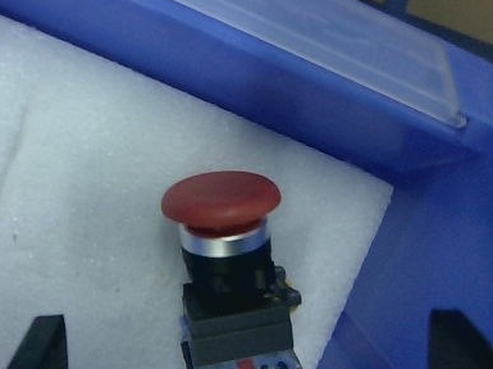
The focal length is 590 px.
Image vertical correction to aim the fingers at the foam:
up
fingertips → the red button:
0.04 m
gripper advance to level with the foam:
0.04 m
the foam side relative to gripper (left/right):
left
